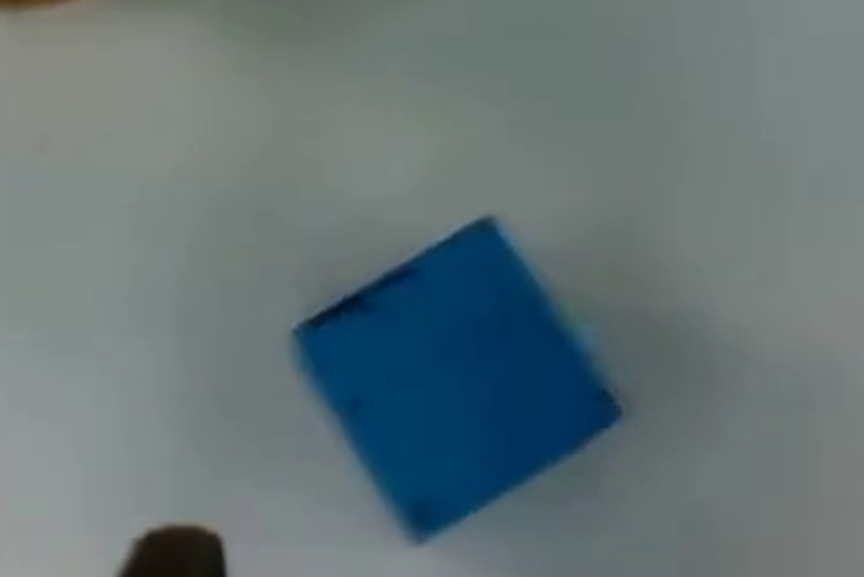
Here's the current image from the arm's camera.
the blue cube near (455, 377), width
50 mm
